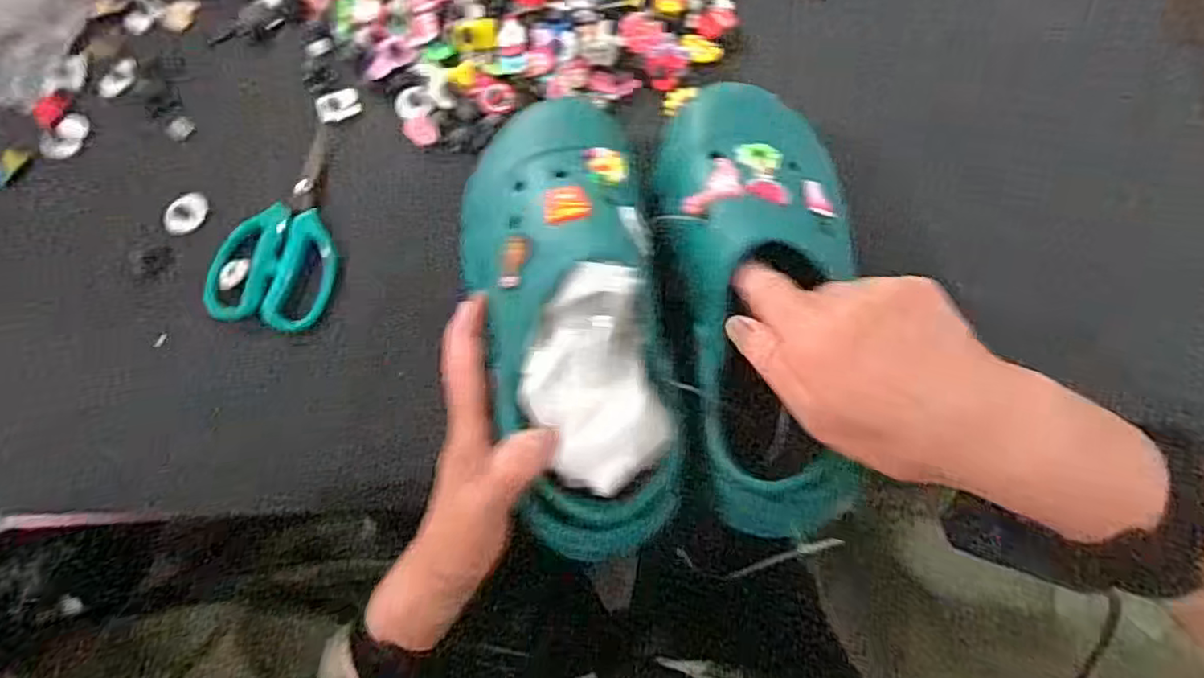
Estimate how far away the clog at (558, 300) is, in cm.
33.3
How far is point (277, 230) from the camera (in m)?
0.429
